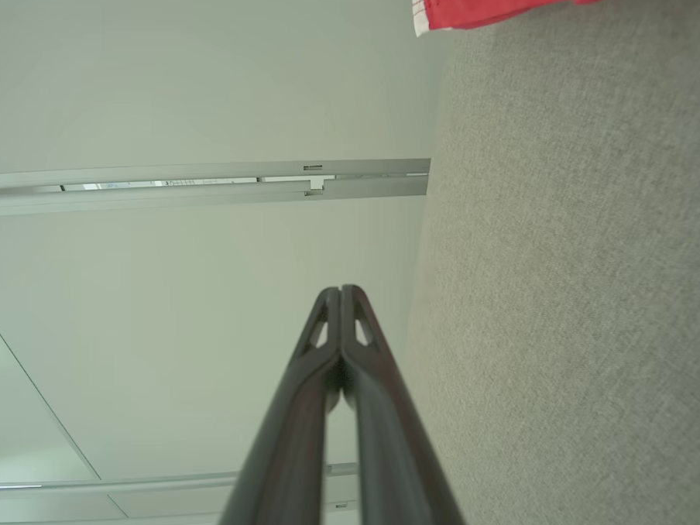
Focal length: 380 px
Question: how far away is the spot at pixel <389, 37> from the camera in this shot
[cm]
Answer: about 55.7cm

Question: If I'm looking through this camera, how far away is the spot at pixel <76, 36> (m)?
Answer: about 0.506m

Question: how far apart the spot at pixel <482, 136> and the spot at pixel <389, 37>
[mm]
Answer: about 386mm

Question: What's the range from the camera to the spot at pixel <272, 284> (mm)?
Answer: about 752mm

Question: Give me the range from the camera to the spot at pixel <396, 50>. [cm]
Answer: about 56.7cm

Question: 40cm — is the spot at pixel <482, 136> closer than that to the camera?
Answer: yes

